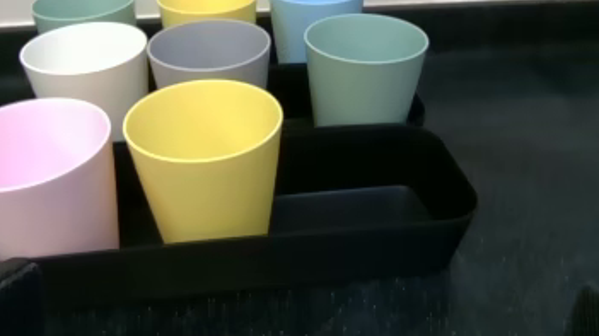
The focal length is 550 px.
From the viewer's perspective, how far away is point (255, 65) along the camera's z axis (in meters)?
0.326

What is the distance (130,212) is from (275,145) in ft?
0.401

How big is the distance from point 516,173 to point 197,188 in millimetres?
229

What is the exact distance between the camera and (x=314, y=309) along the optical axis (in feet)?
0.921

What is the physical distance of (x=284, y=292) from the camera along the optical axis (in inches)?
11.41

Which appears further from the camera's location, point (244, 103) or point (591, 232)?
point (591, 232)

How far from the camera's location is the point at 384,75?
0.318 m

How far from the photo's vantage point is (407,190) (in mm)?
347

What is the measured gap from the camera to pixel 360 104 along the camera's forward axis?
1.084 feet

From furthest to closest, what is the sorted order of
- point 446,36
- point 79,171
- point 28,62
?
point 446,36 > point 28,62 > point 79,171

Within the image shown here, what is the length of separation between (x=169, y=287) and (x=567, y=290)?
0.663 ft

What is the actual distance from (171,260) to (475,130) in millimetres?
256

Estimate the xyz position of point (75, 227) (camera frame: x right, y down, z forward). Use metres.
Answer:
(-0.100, 0.027, 0.245)

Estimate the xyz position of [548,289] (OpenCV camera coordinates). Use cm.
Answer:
(12.8, 6.2, 29.3)

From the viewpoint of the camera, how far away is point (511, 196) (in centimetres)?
35.2

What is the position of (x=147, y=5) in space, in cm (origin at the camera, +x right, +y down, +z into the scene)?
(-12.9, -13.8, 45.7)

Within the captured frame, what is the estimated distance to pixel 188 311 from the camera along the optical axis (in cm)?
27.9

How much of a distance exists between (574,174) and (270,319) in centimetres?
22.9

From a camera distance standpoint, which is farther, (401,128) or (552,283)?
(401,128)

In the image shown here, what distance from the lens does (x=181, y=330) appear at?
0.886 ft

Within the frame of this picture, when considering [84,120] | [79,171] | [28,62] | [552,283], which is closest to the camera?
[79,171]

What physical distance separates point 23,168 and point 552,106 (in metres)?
0.385
